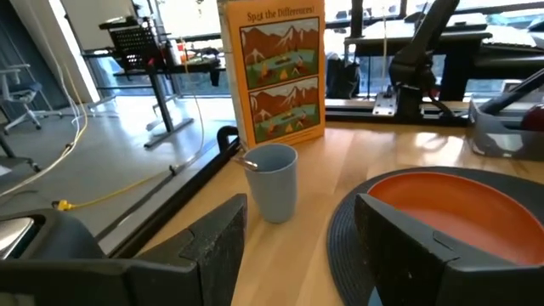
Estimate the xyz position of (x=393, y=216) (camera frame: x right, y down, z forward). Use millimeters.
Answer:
(36, 18, 83)

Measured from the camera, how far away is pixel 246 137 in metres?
0.578

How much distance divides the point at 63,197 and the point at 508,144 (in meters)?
2.765

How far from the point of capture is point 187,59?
2.385m

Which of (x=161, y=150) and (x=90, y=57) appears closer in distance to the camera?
(x=161, y=150)

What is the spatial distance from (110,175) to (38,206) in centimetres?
54.1

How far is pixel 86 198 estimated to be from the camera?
2159 millimetres

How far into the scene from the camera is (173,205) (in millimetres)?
466

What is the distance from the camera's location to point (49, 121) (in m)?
3.989

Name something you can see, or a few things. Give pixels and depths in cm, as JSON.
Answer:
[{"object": "blue cup", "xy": [276, 180], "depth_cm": 36.6}]

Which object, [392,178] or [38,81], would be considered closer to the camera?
[392,178]

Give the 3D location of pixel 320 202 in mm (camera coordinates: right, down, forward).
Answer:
(76, 77, 451)

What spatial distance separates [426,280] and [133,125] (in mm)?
3959

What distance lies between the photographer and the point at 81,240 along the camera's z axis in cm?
20.1

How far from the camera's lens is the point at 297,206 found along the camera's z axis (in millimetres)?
449

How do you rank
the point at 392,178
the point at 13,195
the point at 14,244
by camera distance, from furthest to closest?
the point at 13,195
the point at 392,178
the point at 14,244

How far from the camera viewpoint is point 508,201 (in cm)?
35.7

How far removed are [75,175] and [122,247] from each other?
8.778 ft
